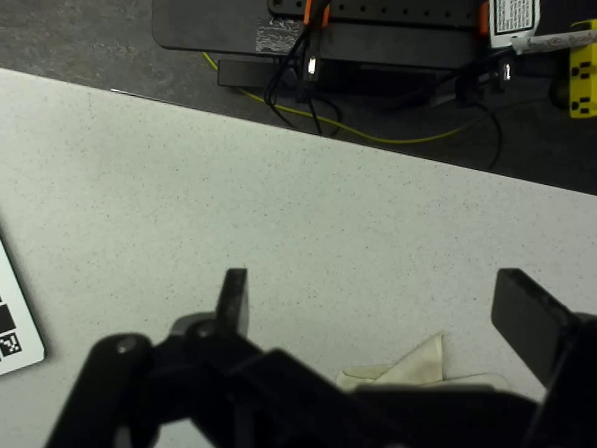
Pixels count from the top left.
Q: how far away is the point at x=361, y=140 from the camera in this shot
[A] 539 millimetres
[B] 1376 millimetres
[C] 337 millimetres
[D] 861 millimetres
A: B
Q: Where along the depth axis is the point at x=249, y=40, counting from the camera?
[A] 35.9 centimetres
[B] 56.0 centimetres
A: B
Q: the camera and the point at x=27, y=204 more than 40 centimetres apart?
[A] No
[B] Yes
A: B
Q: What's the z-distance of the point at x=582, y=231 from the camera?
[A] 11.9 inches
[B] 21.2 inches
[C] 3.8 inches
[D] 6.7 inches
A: B
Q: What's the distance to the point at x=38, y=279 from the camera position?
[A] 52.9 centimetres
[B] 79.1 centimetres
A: A
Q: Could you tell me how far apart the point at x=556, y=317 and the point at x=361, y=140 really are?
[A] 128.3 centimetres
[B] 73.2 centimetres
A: A
